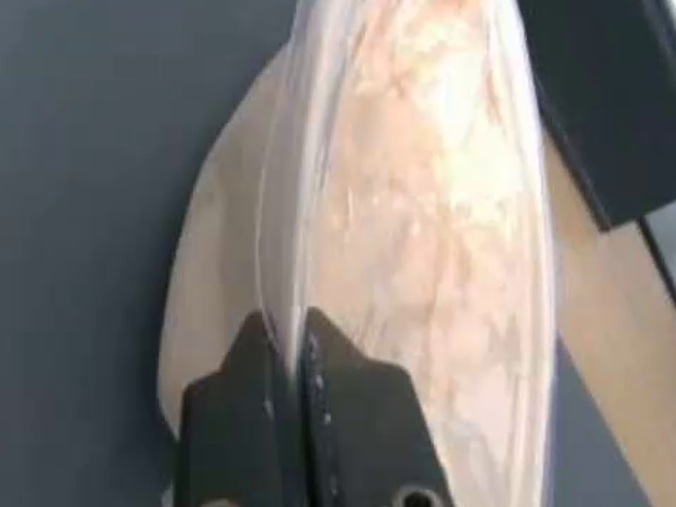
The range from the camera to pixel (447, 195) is 231 millimeters.
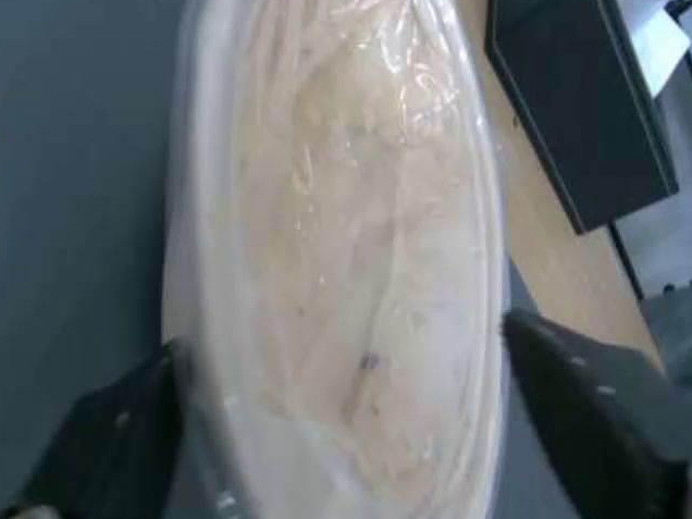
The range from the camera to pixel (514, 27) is 465 millimeters.
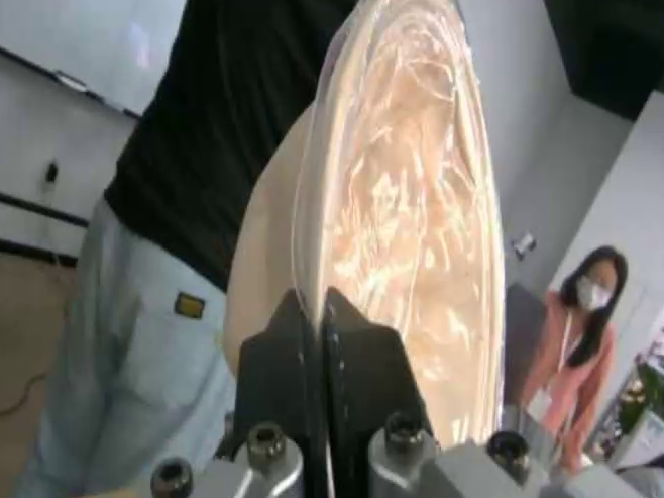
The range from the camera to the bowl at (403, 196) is 227 millimeters.
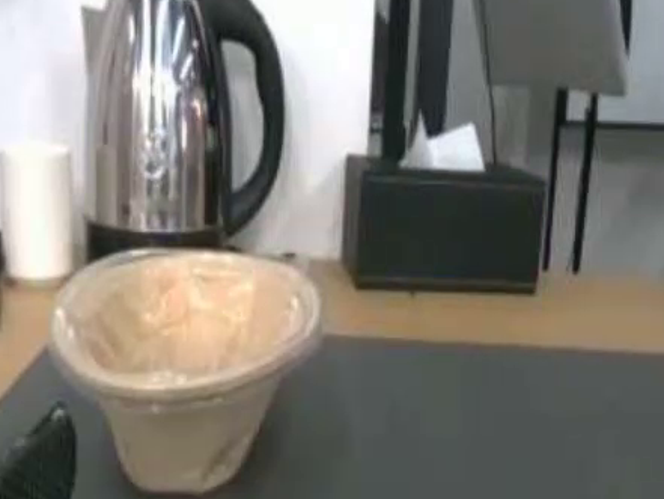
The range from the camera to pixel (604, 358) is 617 millimeters.
